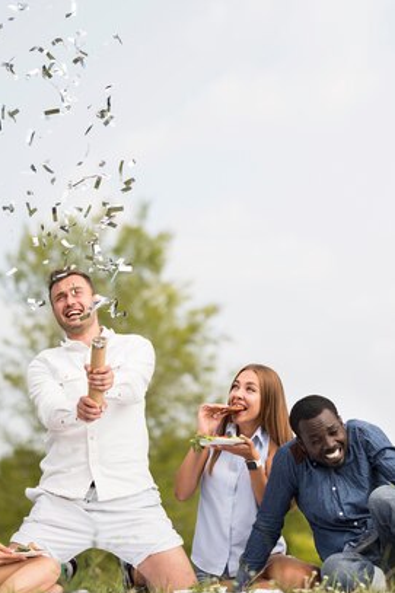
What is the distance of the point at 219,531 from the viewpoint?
349 inches

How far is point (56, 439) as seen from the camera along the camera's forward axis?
8811 mm

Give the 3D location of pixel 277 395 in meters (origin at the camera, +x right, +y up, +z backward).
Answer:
(0.57, -0.71, -9.00)

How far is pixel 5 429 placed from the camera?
20112 millimetres

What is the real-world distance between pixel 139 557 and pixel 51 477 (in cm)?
82

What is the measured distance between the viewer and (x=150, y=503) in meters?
8.76

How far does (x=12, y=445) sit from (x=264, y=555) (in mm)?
12122

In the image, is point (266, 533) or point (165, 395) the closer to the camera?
point (266, 533)

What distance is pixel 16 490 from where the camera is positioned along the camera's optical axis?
19.6 m

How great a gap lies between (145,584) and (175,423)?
35.5 ft

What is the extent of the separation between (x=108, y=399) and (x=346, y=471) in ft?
5.55

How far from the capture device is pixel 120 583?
7.92m

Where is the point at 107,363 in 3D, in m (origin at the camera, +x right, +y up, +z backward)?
(-0.64, -0.47, -8.81)

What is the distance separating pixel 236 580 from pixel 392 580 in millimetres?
1176

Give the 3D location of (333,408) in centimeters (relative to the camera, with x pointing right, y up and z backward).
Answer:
(86, -71, -798)

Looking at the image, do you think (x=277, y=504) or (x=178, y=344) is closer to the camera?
(x=277, y=504)

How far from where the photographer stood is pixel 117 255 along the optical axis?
20614 millimetres

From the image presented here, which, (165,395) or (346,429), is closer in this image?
(346,429)

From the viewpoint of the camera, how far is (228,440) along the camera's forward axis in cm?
858

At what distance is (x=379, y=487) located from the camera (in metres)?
7.83

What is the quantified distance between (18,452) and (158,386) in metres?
2.44
